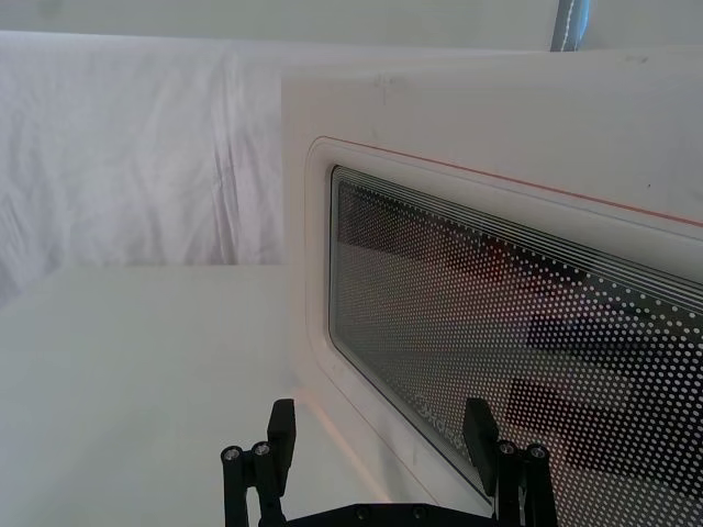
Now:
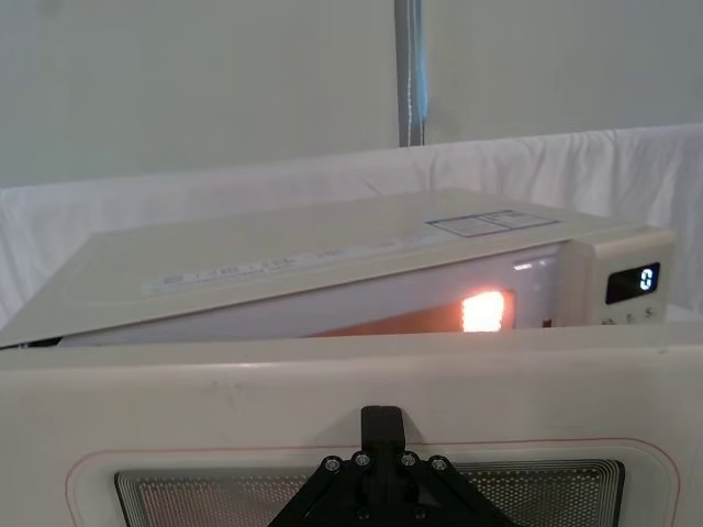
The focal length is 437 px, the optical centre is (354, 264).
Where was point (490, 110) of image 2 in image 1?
[653, 40]
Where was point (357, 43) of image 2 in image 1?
out of view
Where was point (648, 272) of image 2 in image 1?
out of view
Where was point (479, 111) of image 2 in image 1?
[641, 40]
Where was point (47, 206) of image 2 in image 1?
[257, 57]
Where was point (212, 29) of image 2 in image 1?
out of view
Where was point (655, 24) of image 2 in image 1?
out of view
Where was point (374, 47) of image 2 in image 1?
out of view
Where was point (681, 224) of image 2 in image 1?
out of view
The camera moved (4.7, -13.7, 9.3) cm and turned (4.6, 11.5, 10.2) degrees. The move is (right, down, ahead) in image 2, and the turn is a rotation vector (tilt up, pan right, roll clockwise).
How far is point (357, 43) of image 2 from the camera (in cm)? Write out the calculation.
Match in image 1: out of view, so can't triangulate
Estimated depth ≈ 79.9 cm
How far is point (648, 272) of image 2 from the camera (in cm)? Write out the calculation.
Match in image 1: out of view, so can't triangulate
Estimated depth ≈ 31.0 cm
